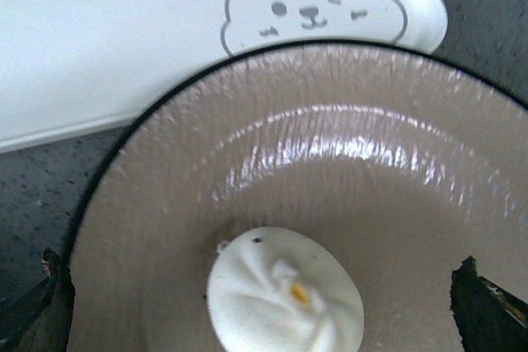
**Verify: TCP axis passes within 2 inches of the tray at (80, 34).
[1] No [2] Yes**
[1] No

**Robot self-check: advance 3 inches in gripper direction; still short of the bun?
[1] No [2] Yes**
[1] No

**Quick one: lateral offset from the jaws to the plate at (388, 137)?
[1] 2.6 inches right [2] 2.6 inches left**
[1] 2.6 inches right

**Relative to where the hand is now, is the bun left or right?
[1] right [2] left**
[1] right

**Estimate how much forward motion is left before the fingertips draw even with the tray.
[1] 4.3 inches [2] 7.3 inches**
[2] 7.3 inches

